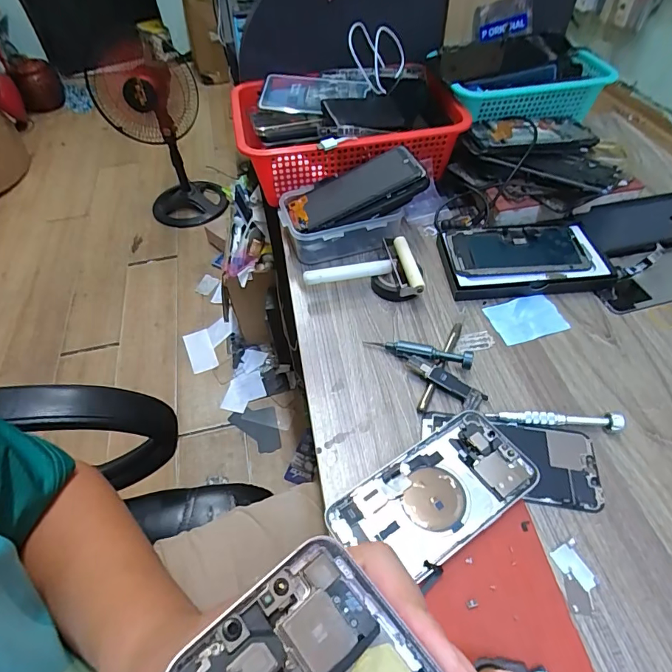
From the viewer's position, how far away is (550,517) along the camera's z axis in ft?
1.076

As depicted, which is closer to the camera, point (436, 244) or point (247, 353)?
point (436, 244)

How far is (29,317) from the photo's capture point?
4.958 ft

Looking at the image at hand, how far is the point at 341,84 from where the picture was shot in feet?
1.972

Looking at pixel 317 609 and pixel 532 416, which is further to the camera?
pixel 532 416

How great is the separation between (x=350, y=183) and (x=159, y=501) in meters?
0.503

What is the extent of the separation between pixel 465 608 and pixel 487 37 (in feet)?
2.311

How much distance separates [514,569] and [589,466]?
12.9 centimetres

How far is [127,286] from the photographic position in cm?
155.1

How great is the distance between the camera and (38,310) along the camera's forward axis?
1529mm

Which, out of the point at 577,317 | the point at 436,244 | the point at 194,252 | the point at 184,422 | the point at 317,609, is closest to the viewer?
the point at 317,609

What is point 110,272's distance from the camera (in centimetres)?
161.9

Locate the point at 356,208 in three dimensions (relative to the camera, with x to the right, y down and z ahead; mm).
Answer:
(22, -141, 469)

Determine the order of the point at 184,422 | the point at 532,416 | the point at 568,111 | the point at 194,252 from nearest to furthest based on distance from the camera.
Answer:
the point at 532,416 → the point at 568,111 → the point at 184,422 → the point at 194,252

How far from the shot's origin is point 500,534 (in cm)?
28.4

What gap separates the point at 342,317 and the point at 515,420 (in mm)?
199

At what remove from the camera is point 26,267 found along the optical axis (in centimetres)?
166.0

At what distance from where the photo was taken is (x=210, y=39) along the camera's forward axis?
2.292 metres

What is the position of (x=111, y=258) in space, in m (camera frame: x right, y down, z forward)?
(-0.891, -0.306, 1.678)

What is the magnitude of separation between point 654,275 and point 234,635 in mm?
550

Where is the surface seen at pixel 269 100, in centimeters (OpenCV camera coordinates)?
(-9.6, -34.3, 61.6)

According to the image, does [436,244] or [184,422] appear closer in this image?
[436,244]

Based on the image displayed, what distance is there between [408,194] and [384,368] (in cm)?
20.0
